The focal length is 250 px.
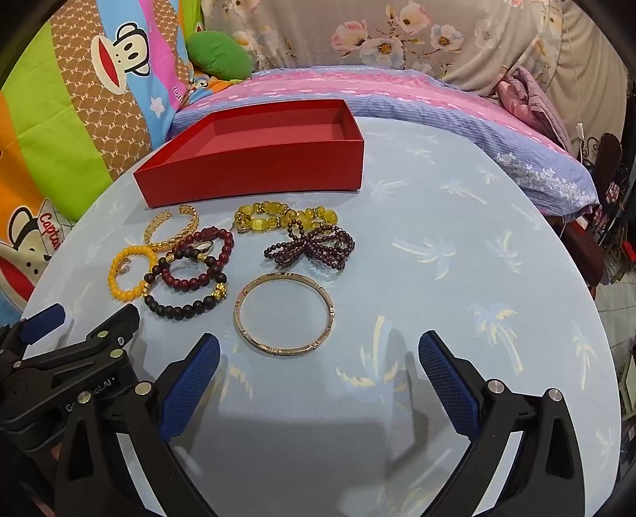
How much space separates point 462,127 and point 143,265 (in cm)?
60.7

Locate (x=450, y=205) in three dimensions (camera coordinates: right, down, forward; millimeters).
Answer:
(127, -61, 210)

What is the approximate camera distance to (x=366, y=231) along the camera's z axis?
0.189 meters

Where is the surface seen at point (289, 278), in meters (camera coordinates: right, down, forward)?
(-0.019, 0.007, 0.161)

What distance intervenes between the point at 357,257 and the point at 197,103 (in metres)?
0.704

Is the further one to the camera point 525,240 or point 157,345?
point 525,240

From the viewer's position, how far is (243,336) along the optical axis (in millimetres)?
135

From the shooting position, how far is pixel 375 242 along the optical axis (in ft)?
0.591

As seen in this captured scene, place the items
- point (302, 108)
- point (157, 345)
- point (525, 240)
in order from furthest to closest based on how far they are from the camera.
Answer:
point (302, 108) → point (525, 240) → point (157, 345)

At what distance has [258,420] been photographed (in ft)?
0.339

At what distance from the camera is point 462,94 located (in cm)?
76.6

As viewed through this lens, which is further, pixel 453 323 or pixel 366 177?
pixel 366 177

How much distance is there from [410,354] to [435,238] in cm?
10.2

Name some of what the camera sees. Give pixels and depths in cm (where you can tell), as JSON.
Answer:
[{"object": "dark red bead bracelet", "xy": [203, 259]}, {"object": "gold cuff", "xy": [172, 230], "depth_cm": 20.4}, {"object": "green cushion", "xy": [219, 56]}, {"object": "empty red box", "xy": [254, 171], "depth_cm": 20.6}, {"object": "yellow bead bracelet", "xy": [129, 275]}, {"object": "yellow-green bead bracelet", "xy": [284, 217]}]

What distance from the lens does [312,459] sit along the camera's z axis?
0.295 ft

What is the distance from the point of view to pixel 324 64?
92.0 centimetres

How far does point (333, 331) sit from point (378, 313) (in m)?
0.029

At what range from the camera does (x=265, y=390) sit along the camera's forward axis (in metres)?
0.114
